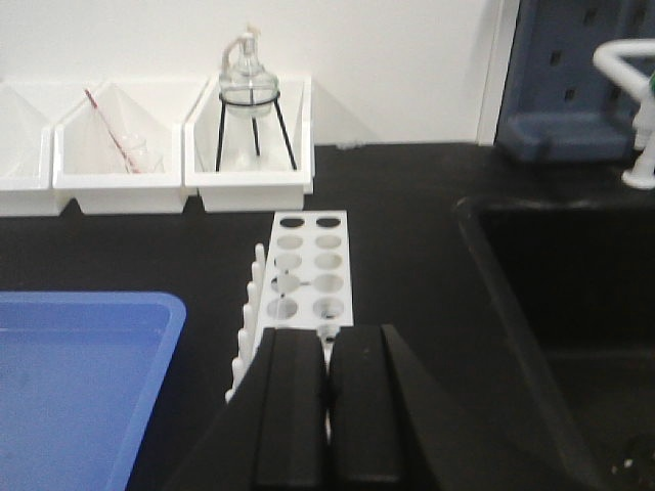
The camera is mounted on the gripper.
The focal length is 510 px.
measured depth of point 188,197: 696 mm
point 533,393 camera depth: 427 mm
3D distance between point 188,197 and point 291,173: 167 mm
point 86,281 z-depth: 554 mm
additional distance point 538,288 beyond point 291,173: 123 mm
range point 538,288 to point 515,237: 105 mm
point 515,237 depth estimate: 692 mm
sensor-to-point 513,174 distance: 744 mm
